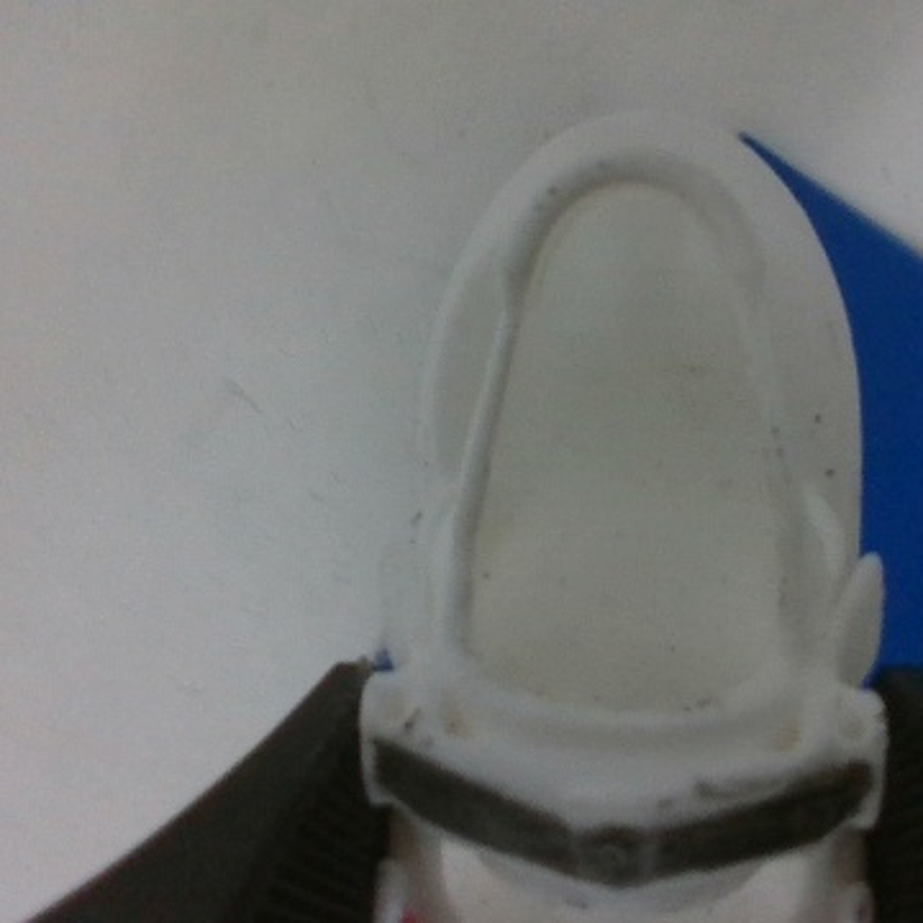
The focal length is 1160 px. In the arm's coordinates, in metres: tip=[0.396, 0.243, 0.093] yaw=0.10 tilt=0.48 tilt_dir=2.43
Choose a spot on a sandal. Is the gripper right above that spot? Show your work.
Sandal: pixel (616, 555)
Spot straight below the gripper: (618, 768)
Error right in the picture ≈ -0.010 m
Error up in the picture ≈ 0.018 m
Picture right, in the arm's axes = (cos(yaw), sin(yaw)) = (cos(0.10), sin(0.10)) = (0.995, 0.100)
Picture up, in the arm's axes = (-sin(yaw), cos(yaw)) = (-0.100, 0.995)
Move = error right * picture right + error up * picture up = -0.010 * (0.995, 0.100) + 0.018 * (-0.100, 0.995) = (-0.012, 0.017) m
New position = tip + move = (0.396, 0.243) + (-0.012, 0.017) = (0.384, 0.260) m
Distance to move = sqrt((-0.012)^2 + 0.017^2) = 0.021 m
Lined up (within 0.02 m)? 0.021 >= 0.02, so no
